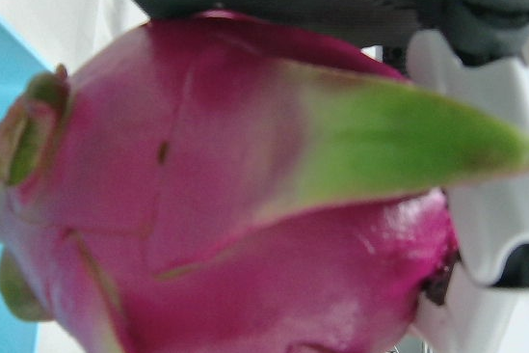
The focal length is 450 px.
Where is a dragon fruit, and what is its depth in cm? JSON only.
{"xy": [214, 202], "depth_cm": 7.7}
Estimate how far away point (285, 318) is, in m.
0.084
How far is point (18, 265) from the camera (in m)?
0.094
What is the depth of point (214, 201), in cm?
7.7
